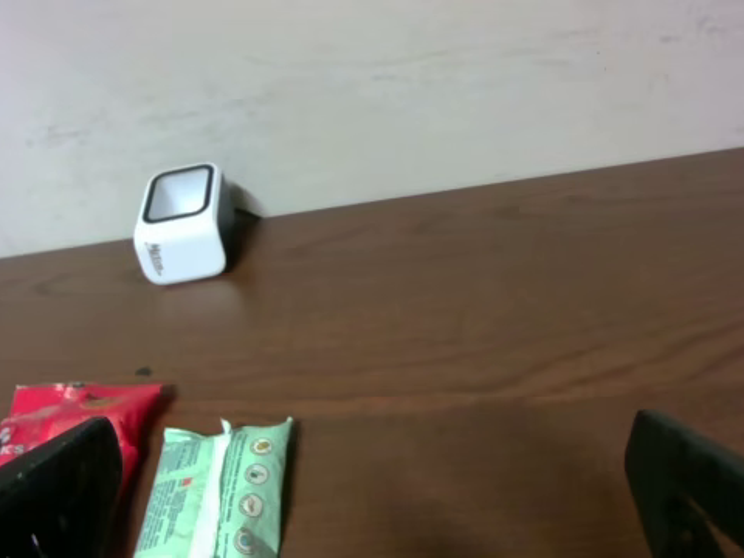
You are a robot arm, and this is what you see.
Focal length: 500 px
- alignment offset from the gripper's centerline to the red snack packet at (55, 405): Left by 217 millimeters / down by 154 millimeters
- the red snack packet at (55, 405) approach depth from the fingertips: 205 millimeters
